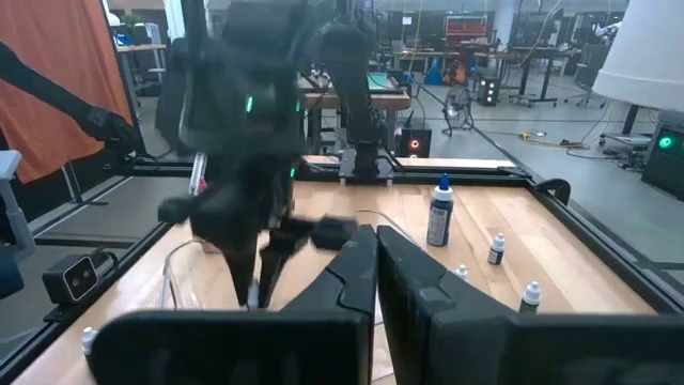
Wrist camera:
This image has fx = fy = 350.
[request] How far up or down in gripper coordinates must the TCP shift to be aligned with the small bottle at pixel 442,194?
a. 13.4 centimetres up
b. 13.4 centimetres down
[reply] b.
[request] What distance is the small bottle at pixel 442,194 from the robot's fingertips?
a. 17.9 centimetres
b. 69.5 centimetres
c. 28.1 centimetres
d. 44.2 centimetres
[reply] d.
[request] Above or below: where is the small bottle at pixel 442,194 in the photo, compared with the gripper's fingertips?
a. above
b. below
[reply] a.
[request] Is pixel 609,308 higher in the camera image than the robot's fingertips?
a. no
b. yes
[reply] a.
